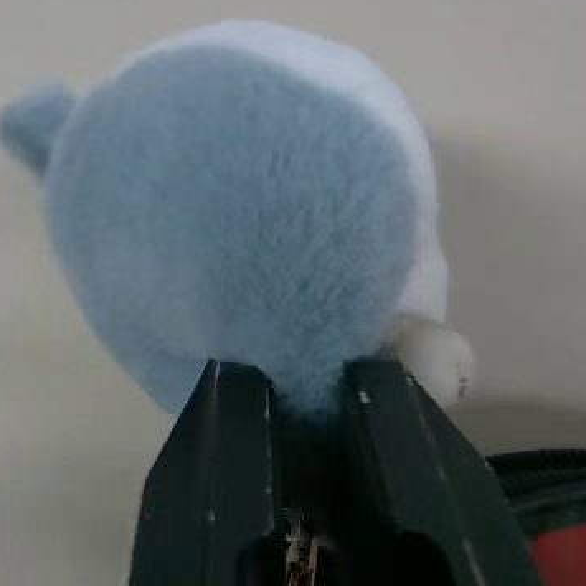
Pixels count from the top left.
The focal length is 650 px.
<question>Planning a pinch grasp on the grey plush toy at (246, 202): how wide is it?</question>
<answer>around 5.3 cm</answer>
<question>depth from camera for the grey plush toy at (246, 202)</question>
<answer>around 8.0 cm</answer>
